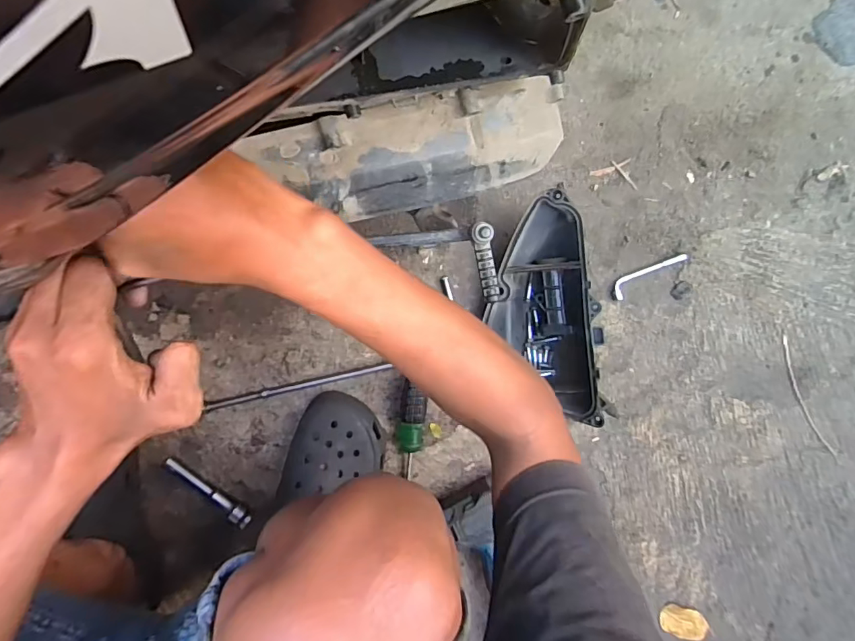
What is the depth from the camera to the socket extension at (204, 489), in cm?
61.0
